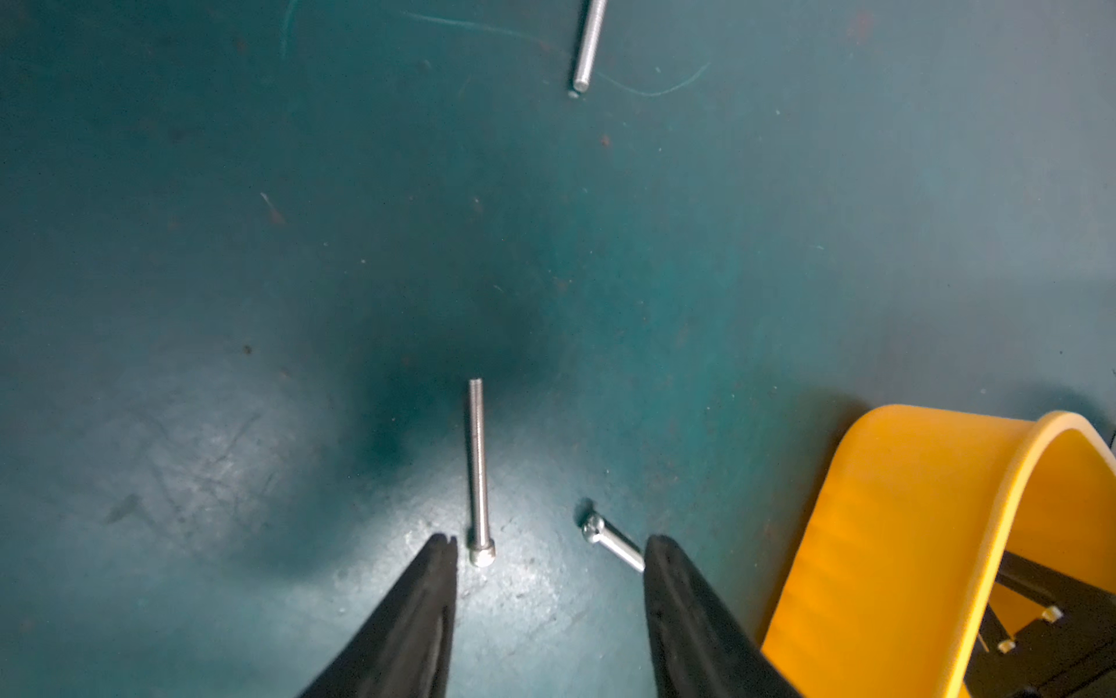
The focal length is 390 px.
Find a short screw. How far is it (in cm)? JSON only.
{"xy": [611, 540], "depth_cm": 14.2}
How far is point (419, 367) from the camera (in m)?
0.11
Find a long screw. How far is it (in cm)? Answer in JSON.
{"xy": [479, 471], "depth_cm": 12.2}
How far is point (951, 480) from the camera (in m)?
0.14
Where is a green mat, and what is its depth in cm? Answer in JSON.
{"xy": [240, 243], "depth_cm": 9.6}
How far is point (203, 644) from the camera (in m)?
0.10
